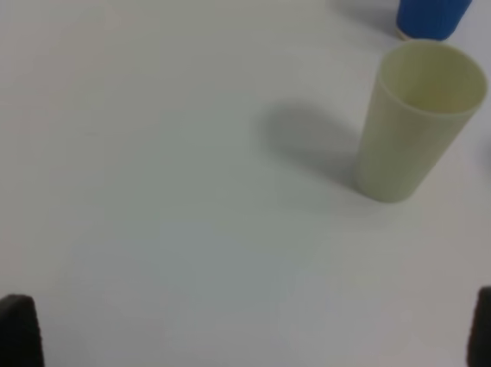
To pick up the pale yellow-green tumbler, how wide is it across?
From the image, the width of the pale yellow-green tumbler is estimated at 6.3 centimeters.

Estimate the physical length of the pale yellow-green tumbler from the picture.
In real life, the pale yellow-green tumbler is about 11.8 centimeters long.

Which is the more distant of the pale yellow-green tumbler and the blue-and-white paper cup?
Given the pale yellow-green tumbler and the blue-and-white paper cup, the farther one from the lens is the blue-and-white paper cup.

